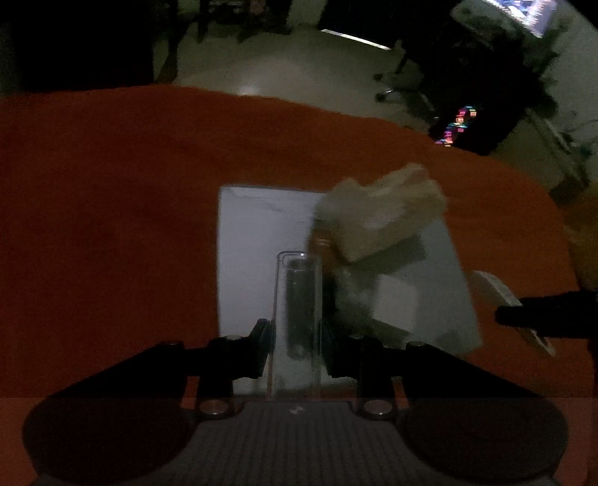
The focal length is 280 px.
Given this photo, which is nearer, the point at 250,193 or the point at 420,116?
the point at 250,193

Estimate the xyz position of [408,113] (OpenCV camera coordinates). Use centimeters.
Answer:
(66.2, -86.4, 146.9)

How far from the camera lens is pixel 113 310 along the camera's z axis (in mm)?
259

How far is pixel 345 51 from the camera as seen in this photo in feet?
6.025

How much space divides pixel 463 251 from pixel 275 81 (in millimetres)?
1423

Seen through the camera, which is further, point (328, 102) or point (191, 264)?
point (328, 102)

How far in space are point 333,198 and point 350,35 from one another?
9.093 ft

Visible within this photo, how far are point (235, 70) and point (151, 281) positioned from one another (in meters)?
1.590

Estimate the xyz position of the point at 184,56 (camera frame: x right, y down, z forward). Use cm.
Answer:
(-77.7, -132.2, 139.6)

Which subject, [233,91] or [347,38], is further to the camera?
[347,38]

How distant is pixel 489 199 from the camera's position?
0.528m

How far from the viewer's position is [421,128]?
140.8cm

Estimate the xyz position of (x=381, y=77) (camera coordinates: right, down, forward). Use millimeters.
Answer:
(572, -1248, 1630)

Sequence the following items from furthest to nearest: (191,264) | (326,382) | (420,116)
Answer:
1. (420,116)
2. (191,264)
3. (326,382)

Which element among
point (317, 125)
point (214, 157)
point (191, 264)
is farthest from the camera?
point (317, 125)

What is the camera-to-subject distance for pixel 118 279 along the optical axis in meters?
0.275

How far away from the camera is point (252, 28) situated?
1762 millimetres

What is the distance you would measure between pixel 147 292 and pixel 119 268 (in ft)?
0.167

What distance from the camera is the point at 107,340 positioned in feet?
0.794

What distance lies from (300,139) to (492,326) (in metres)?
0.458

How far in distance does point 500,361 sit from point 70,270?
2.095 ft

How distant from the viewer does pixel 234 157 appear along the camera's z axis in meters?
0.400

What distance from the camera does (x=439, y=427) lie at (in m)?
0.046
